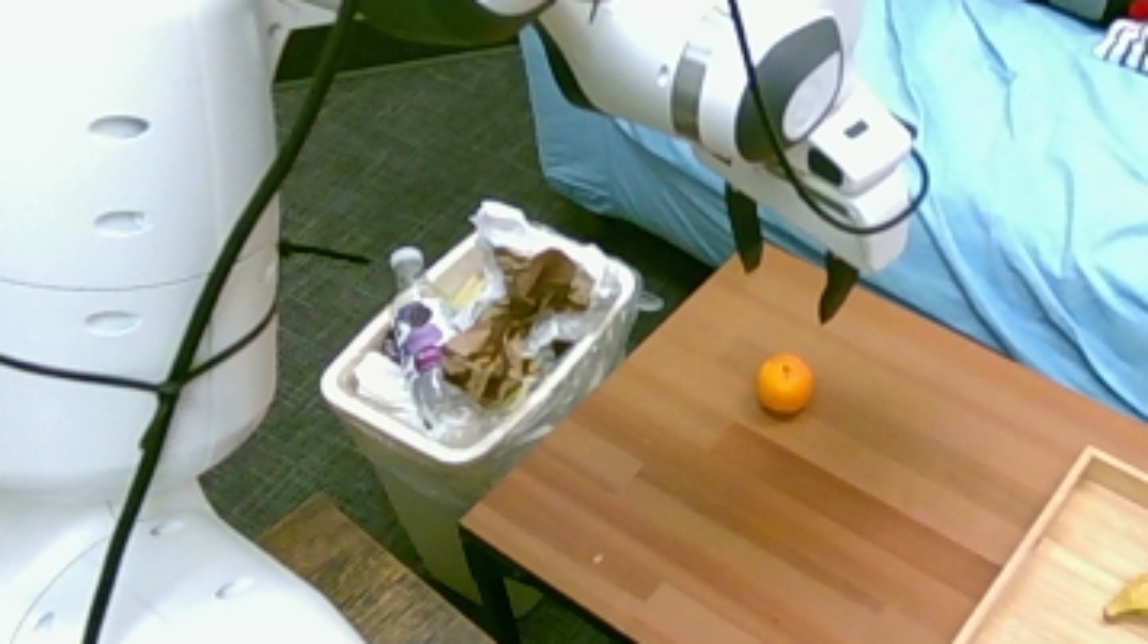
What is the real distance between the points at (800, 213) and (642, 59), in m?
0.22
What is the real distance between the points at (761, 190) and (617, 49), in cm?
22.5
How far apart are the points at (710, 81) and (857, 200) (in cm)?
16.9
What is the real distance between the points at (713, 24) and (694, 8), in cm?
2.2
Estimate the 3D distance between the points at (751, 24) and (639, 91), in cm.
8.2
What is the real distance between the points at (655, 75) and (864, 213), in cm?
19.3
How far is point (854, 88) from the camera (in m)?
0.90
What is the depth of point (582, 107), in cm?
85.3
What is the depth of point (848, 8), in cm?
83.8
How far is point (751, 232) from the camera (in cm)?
106.9
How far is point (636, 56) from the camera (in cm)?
80.5
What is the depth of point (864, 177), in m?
0.89
